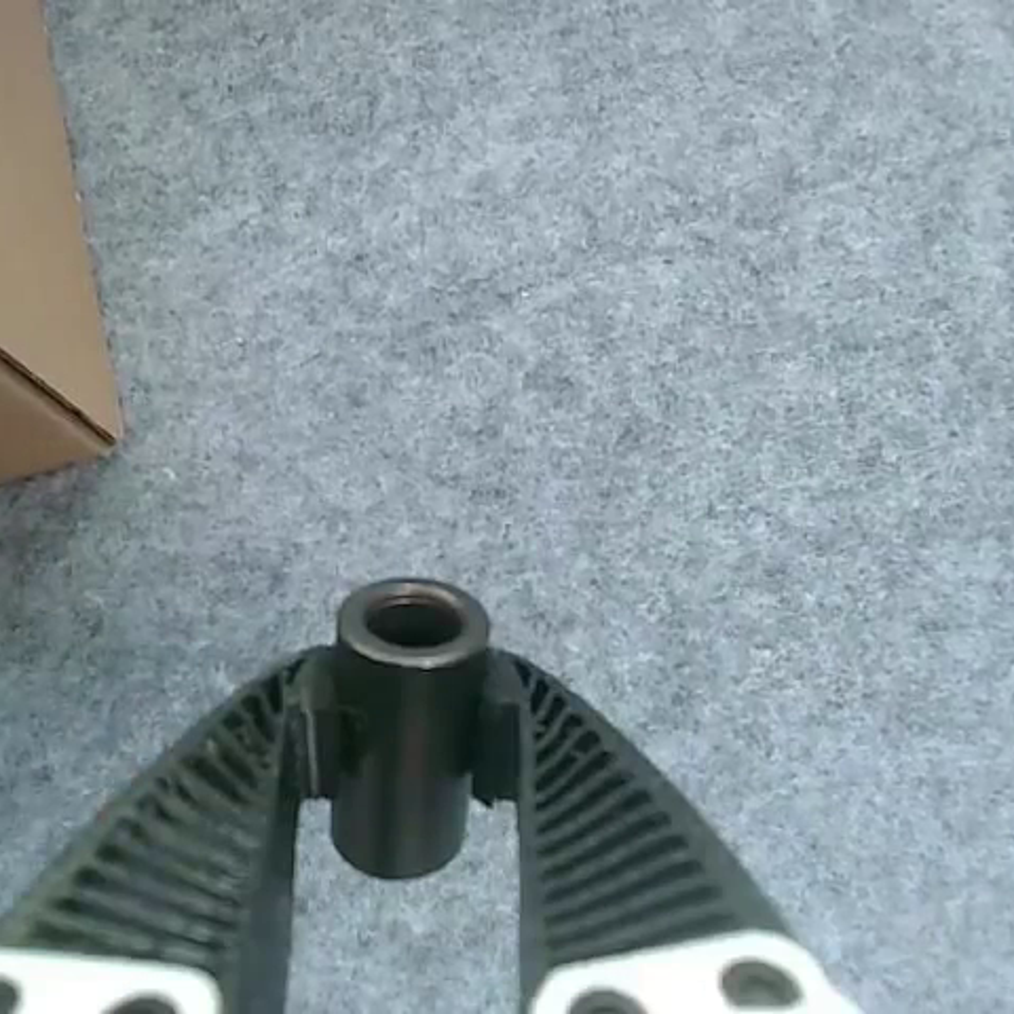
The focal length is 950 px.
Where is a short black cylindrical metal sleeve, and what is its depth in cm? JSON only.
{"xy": [410, 653], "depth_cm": 11.3}
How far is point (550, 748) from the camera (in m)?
0.108
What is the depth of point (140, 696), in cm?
19.5
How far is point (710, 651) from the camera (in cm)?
19.0
